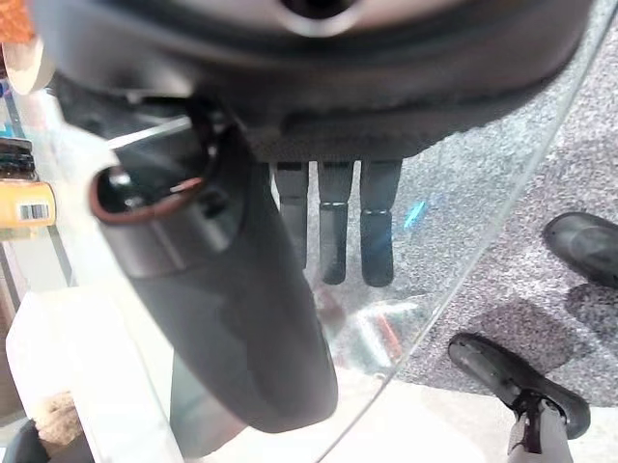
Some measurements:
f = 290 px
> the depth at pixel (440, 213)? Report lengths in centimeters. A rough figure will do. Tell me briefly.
The estimated depth of pixel (440, 213) from the camera is 53 centimeters.
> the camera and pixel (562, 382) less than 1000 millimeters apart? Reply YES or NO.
YES.
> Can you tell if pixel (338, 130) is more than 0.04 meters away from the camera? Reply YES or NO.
YES.
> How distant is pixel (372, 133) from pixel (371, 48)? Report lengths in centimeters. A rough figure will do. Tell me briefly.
The 3D distance between pixel (371, 48) and pixel (372, 133) comes to 2 centimeters.
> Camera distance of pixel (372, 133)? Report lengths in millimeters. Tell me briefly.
Measured from the camera, pixel (372, 133) is 65 millimeters away.
